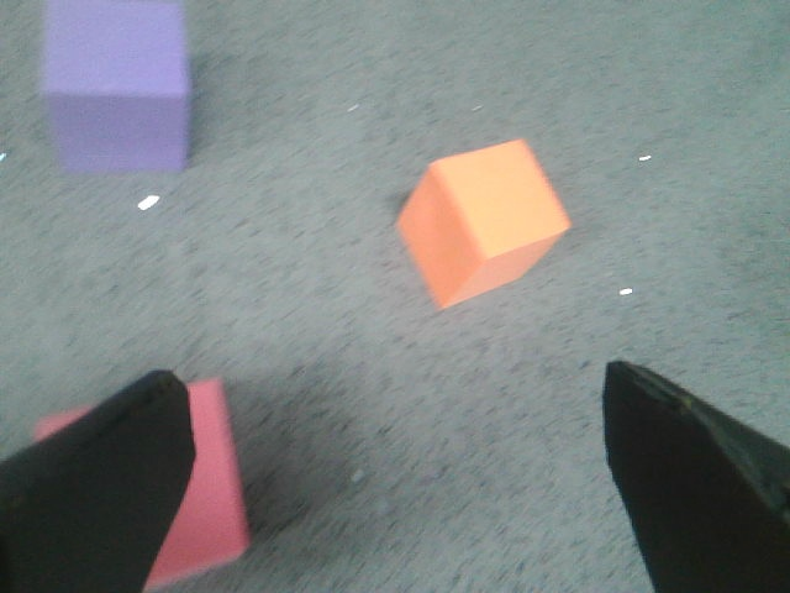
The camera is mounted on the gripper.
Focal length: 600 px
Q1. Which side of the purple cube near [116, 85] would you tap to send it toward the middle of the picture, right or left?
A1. left

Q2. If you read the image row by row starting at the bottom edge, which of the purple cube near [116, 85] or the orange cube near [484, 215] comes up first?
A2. the orange cube

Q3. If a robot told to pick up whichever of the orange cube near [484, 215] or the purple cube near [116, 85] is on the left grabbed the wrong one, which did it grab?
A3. the orange cube

